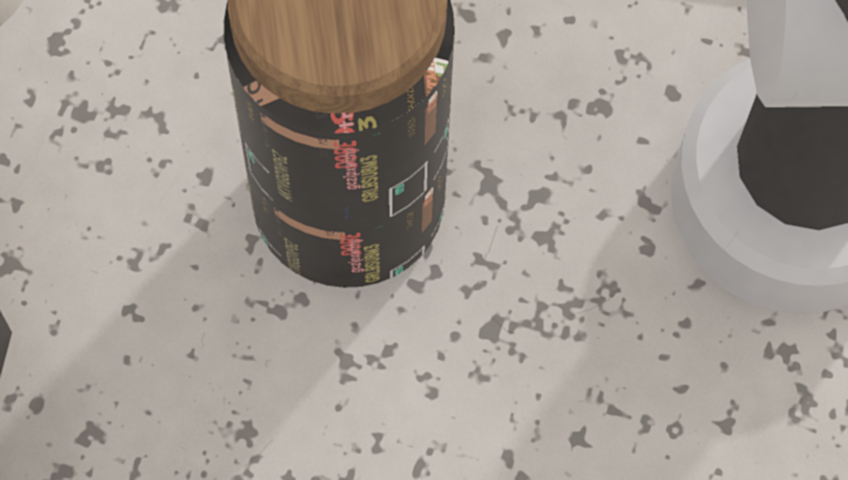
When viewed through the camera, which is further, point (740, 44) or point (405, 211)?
point (740, 44)

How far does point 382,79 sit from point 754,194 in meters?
0.16

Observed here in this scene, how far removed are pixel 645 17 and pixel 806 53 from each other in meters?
0.19

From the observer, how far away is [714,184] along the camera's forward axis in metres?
0.68

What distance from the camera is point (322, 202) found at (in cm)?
62.8

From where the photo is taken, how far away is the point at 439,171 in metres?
0.65

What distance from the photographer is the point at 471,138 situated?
2.363 feet

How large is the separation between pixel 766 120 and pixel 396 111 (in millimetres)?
118

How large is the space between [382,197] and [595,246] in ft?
0.34

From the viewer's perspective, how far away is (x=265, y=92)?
57.9 centimetres

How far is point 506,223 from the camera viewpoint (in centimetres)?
71.0

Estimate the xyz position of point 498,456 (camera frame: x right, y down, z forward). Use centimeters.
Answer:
(2.3, 6.6, 68.4)

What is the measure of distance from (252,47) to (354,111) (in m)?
0.03

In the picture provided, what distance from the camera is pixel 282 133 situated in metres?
0.59

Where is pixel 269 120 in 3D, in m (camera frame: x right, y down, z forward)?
(-0.041, -0.031, 0.586)

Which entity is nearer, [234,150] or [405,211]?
[405,211]

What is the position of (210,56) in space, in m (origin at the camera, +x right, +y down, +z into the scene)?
(-0.070, -0.060, 0.729)

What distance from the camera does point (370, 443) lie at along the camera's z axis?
68.5cm

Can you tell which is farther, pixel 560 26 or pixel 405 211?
pixel 560 26

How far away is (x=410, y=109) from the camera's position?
0.58 metres

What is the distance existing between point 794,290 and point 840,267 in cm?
1.6
